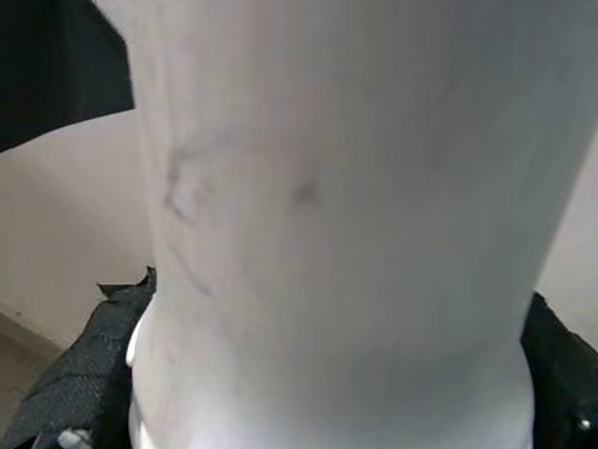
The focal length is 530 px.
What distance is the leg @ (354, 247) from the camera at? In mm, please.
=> The leg @ (354, 247) has a depth from the camera of 51 mm.
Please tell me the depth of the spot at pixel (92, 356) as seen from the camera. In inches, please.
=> The distance between the lens and the spot at pixel (92, 356) is 3 in.
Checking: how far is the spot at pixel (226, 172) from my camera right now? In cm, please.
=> From the lens, the spot at pixel (226, 172) is about 5 cm away.
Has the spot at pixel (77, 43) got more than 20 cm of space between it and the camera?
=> Yes.
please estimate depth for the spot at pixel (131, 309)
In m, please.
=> From where the picture was taken, the spot at pixel (131, 309) is about 0.08 m away.
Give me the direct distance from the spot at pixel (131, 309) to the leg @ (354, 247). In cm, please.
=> distance from the spot at pixel (131, 309) to the leg @ (354, 247) is roughly 4 cm
